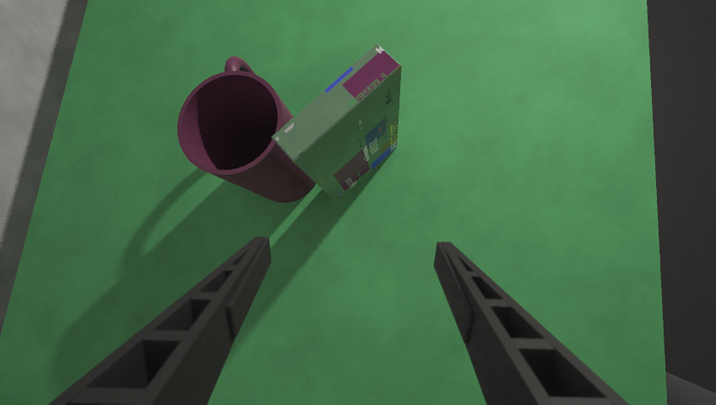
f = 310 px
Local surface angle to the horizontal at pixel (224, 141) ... 90 degrees
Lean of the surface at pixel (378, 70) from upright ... 90 degrees
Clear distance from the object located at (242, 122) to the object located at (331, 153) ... 0.8 cm
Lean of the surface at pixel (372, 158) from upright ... 0 degrees
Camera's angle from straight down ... 11 degrees
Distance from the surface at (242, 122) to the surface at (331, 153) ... 11.0 cm
